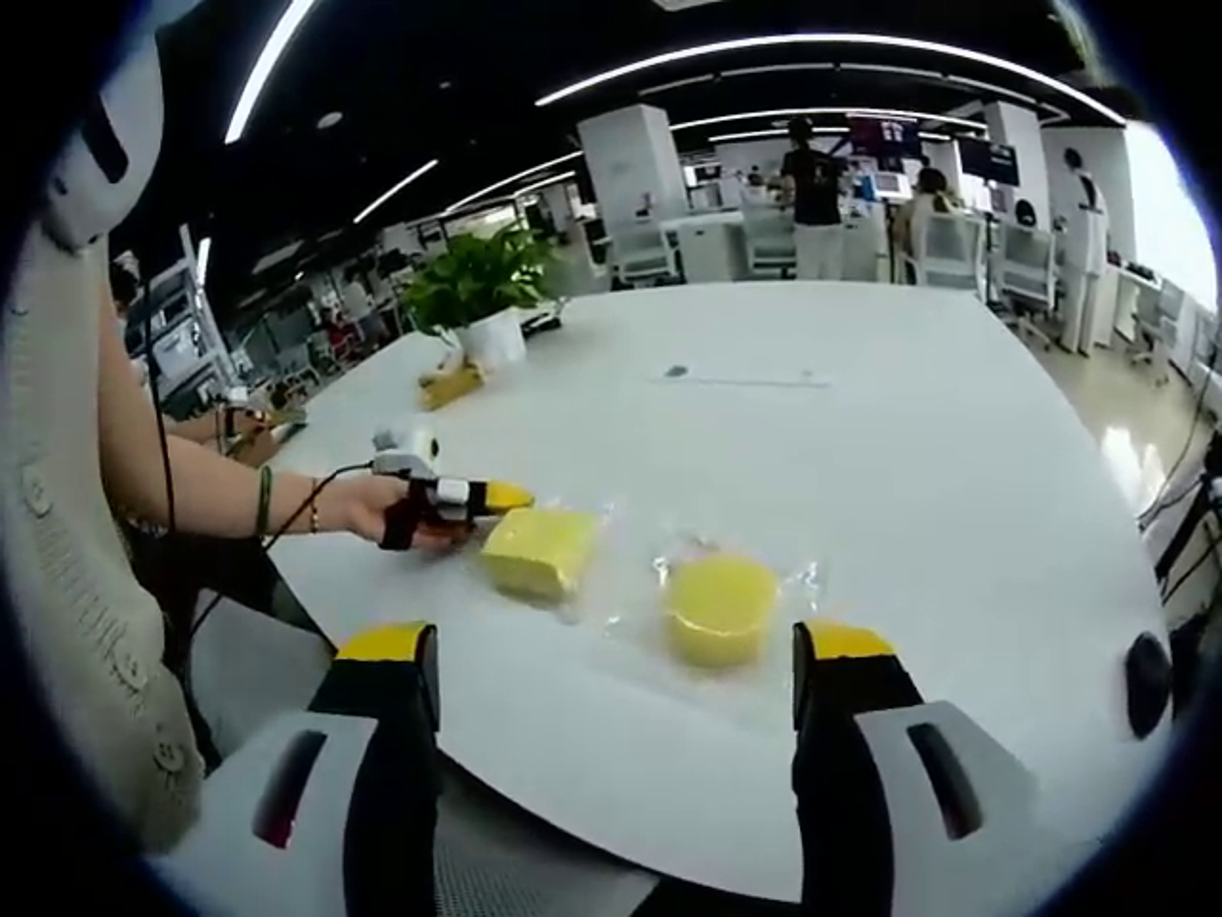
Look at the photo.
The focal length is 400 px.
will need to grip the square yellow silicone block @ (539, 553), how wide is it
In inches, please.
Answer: approx. 4.0 inches
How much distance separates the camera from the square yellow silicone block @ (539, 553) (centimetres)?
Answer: approx. 33.6 centimetres
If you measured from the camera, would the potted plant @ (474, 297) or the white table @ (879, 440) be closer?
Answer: the white table
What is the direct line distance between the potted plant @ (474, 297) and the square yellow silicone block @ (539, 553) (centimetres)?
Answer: approx. 61.3 centimetres
